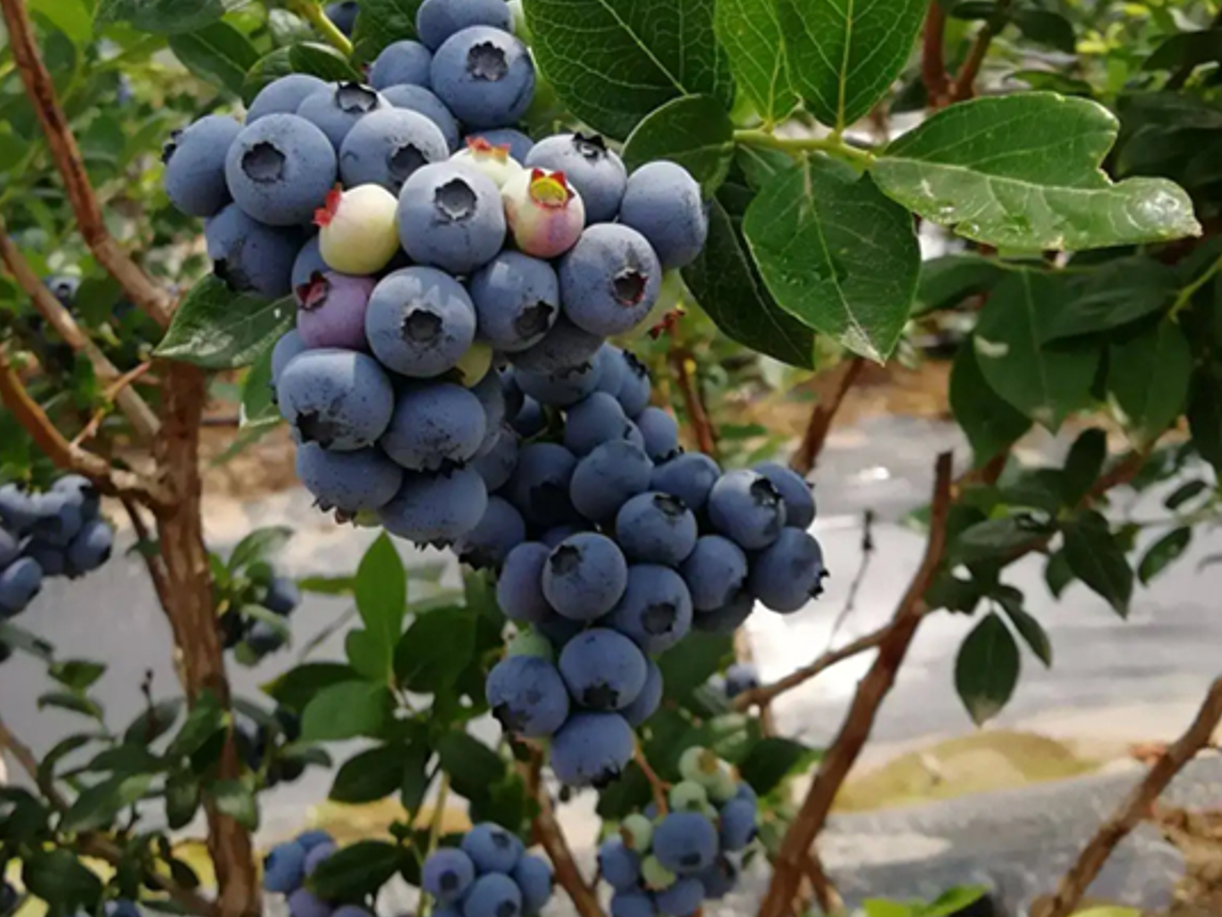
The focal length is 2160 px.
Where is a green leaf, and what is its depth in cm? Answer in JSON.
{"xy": [1029, 176], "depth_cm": 34.3}
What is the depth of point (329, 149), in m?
0.346
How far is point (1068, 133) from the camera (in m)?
0.340
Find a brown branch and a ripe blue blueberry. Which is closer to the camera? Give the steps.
Brown branch: pixel (58, 119), depth ≈ 52.9 cm
Ripe blue blueberry: pixel (420, 322), depth ≈ 33.2 cm
Compare the depths: 33.2 < 52.9
Closer: ripe blue blueberry
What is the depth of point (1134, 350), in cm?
56.4
